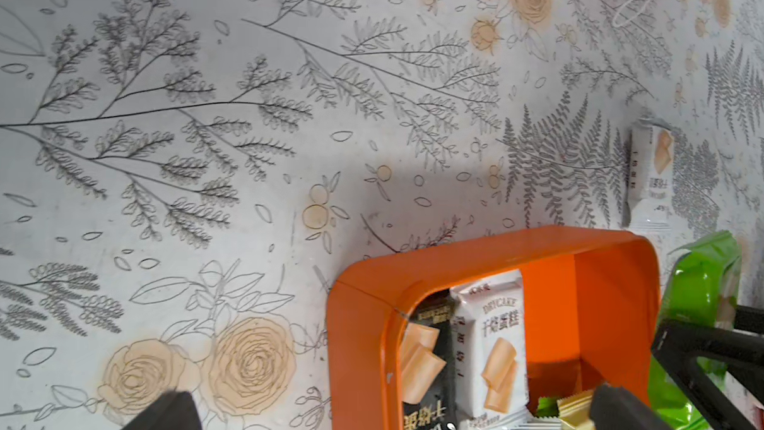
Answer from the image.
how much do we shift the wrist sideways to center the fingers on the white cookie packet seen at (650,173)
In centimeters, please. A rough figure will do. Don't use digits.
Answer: right twenty centimetres
